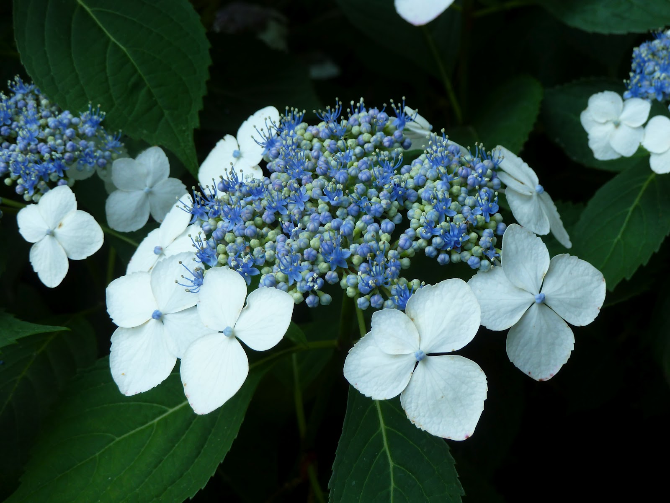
width (the white petal at pixel [445, 396]):
22 mm
the lacecap hydrangea at pixel [350, 206] depth estimate:
265 mm
width of the white sterile floret at pixel [421, 370] in scene:
38 mm
